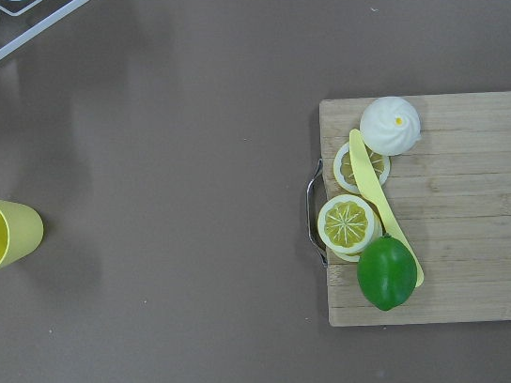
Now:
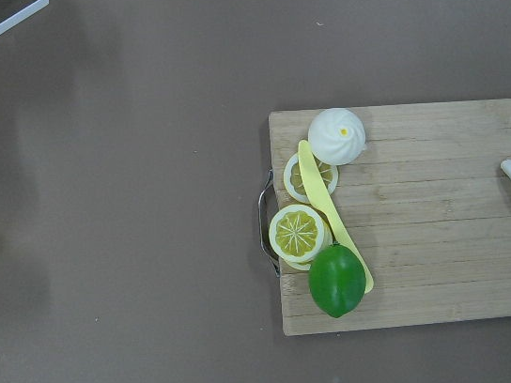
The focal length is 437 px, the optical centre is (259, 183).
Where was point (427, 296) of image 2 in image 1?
[480, 292]
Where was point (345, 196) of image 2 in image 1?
[396, 188]
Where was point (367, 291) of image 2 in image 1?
[418, 285]
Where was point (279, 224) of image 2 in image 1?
[328, 214]
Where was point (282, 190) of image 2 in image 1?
[331, 179]
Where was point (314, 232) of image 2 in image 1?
[364, 223]
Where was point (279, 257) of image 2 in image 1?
[327, 247]
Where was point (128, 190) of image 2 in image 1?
[178, 176]
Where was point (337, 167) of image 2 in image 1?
[389, 157]
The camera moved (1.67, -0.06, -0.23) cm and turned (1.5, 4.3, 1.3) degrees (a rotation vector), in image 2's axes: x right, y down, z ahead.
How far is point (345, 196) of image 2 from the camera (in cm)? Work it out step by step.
Same point in image 1: (396, 188)
Lens distortion: small
With the camera's turn undone = (396, 188) rotated by (-1.5, -4.3, -1.3) degrees = (361, 197)
Disparity in x = 361 - 345 = 16 px
Pixels from centre = 361 - 259 = 102 px
Depth = (focal length * move right - pixels from centre * move ahead) / disparity = (437 * 1.67 - 102 * (-0.23)) / 16 = (729.79 - (-23.46)) / 16 = 753.25 / 16 = 47.1 cm
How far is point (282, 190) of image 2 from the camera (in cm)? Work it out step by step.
Same point in image 1: (331, 179)
Lens distortion: small
With the camera's turn undone = (331, 179) rotated by (-1.5, -4.3, -1.3) degrees = (298, 189)
Disparity in x = 298 - 282 = 16 px
Pixels from centre = 298 - 259 = 39 px
Depth = (focal length * move right - pixels from centre * move ahead) / disparity = (437 * 1.67 - 39 * (-0.23)) / 16 = (729.79 - (-8.97)) / 16 = 738.76 / 16 = 46.2 cm
